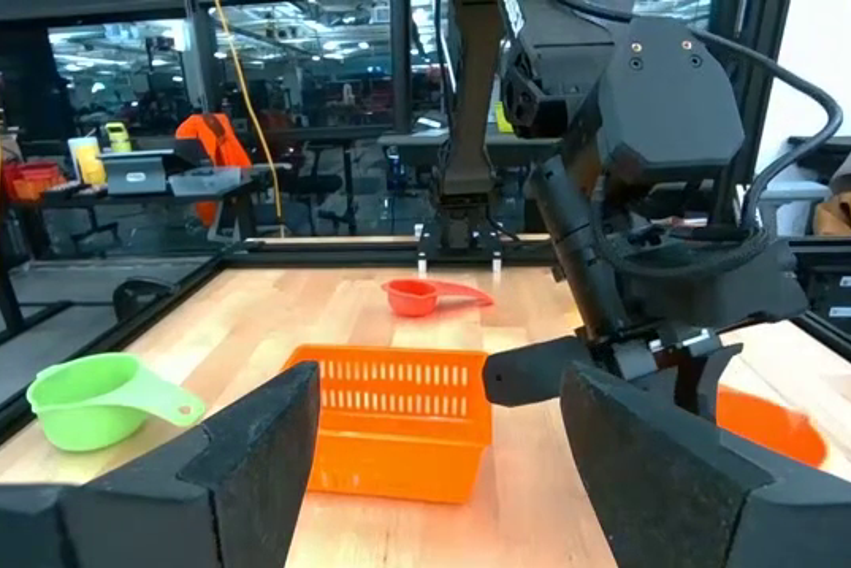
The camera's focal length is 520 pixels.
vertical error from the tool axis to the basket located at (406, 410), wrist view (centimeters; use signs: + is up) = -17.2
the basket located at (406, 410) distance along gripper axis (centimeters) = 25.4
